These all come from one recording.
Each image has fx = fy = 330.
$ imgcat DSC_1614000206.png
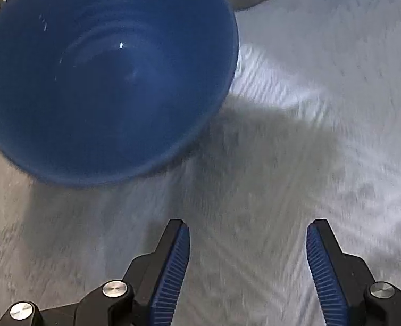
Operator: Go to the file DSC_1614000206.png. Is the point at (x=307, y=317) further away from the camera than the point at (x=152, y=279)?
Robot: Yes.
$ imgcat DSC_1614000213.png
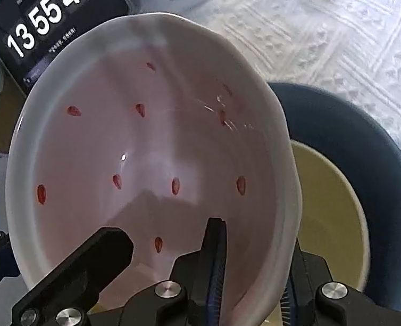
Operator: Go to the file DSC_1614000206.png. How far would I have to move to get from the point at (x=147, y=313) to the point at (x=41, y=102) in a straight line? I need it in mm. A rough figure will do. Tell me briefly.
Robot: Somewhere around 189 mm.
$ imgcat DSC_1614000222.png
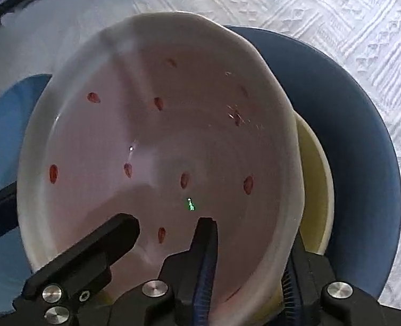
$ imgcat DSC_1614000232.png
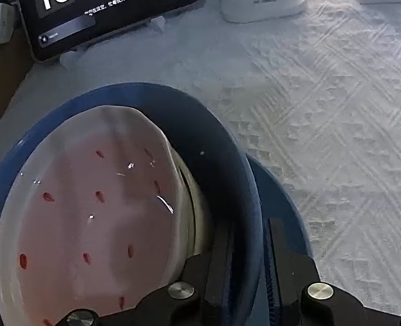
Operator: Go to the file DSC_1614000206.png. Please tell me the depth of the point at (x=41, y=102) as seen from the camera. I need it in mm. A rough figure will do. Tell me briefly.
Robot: The depth is 212 mm.
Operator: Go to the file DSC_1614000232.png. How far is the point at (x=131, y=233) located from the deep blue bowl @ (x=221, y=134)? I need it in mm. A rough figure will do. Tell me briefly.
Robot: Straight line: 75 mm.
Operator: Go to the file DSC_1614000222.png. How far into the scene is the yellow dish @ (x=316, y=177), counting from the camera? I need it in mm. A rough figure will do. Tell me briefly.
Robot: Around 111 mm.
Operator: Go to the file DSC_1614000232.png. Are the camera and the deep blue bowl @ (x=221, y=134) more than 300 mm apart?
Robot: No.
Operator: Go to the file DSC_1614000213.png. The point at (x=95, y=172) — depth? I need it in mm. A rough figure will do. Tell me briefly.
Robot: 146 mm or so.
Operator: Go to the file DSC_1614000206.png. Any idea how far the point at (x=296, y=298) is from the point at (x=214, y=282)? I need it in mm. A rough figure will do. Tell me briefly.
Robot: About 42 mm apart.
